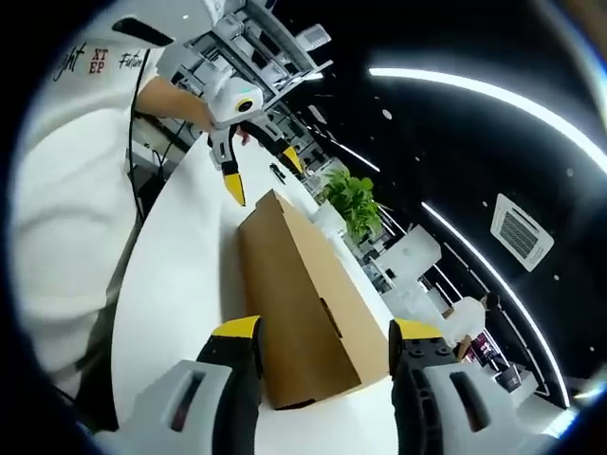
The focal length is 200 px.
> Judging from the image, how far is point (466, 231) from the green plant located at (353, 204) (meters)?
Approximately 3.51 meters.
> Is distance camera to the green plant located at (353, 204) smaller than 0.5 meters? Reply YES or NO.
NO.
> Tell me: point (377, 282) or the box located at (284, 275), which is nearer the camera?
The box located at (284, 275).
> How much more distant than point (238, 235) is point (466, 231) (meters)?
Approximately 2.77 meters.
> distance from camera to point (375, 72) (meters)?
Approximately 2.03 meters.
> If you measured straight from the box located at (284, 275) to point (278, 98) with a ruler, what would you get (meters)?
Approximately 2.27 meters.
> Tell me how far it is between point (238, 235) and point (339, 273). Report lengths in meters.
Approximately 0.18 meters.
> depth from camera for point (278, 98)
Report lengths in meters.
Approximately 1.83 meters.
